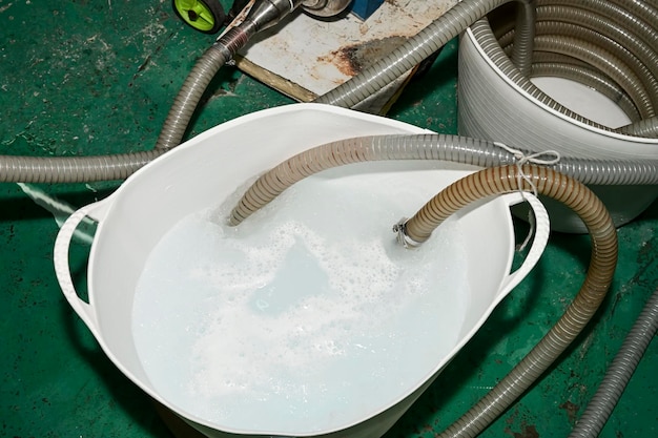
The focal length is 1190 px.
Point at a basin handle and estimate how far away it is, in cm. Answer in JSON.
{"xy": [64, 263], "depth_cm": 122.7}
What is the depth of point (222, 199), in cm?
147.7
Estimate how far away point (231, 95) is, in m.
1.767
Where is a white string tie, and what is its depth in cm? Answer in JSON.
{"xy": [522, 175], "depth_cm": 127.8}
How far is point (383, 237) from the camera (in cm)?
150.8
